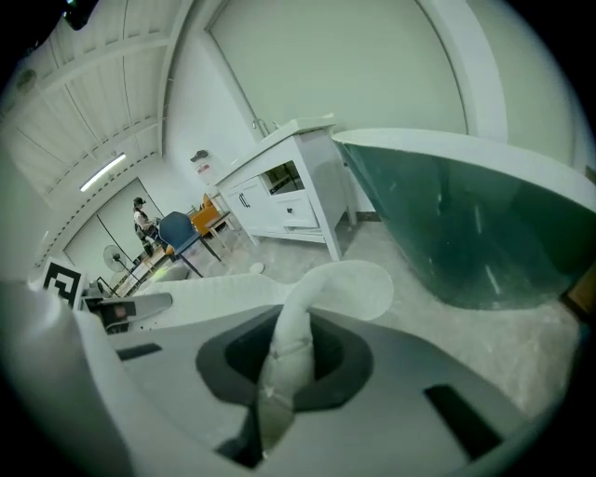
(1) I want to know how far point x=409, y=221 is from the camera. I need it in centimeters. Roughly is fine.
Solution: Roughly 31 centimeters.
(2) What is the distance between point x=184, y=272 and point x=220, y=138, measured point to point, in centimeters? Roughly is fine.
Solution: Roughly 183 centimeters.
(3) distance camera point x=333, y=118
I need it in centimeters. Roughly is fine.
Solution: Roughly 71 centimeters.
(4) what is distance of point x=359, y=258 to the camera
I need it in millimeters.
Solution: Roughly 819 millimeters.
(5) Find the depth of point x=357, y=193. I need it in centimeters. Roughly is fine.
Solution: Roughly 97 centimeters.
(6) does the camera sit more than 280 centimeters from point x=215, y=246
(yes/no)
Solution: No.
